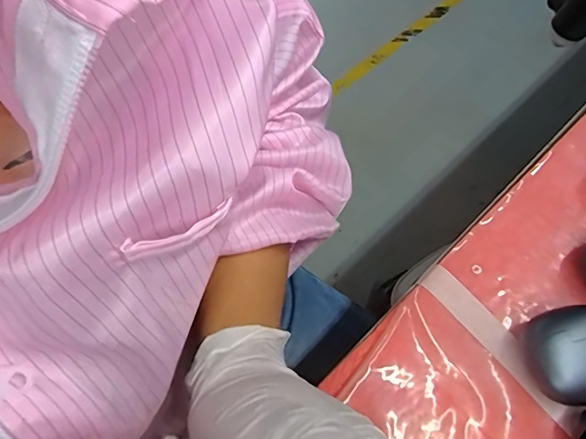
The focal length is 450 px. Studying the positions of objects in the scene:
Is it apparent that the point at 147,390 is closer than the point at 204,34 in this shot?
No

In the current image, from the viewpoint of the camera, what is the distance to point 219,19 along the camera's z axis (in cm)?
15.6

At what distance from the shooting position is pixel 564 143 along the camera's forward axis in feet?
1.10

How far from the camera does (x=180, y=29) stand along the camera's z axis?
6.21 inches

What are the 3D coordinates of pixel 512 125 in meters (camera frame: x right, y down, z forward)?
(1.114, -0.478, 2.205)

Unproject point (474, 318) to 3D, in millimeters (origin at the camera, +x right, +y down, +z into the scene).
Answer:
(112, 61, 270)

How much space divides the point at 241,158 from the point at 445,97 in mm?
2614

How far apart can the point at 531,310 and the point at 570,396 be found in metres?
0.05

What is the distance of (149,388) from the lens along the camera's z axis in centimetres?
20.0

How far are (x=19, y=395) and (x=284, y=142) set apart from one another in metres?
0.18

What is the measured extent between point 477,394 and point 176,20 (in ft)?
0.80

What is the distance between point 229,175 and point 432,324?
0.577ft

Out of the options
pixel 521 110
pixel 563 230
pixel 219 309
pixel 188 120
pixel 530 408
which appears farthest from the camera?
pixel 521 110

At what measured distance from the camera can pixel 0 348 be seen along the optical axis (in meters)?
0.17

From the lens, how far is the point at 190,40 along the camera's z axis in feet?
0.52

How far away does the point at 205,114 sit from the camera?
5.86 inches

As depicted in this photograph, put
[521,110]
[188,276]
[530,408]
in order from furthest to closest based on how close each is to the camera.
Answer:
[521,110]
[530,408]
[188,276]

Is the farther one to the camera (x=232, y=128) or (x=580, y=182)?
(x=580, y=182)

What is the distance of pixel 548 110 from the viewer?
6.781ft

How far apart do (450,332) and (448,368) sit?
0.070 feet

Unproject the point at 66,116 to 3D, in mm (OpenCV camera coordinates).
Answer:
(-50, -23, 101)

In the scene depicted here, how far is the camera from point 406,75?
2.56 meters
